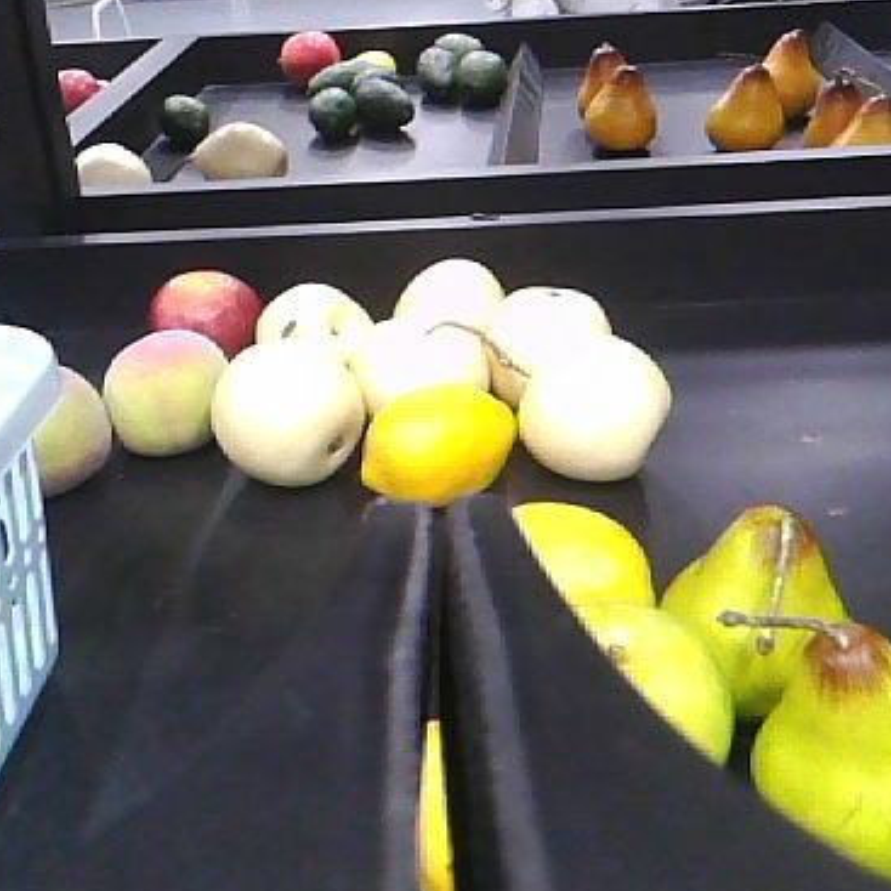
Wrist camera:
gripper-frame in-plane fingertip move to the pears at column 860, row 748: right: 0.140 m, then down: 0.205 m
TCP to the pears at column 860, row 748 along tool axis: 0.207 m
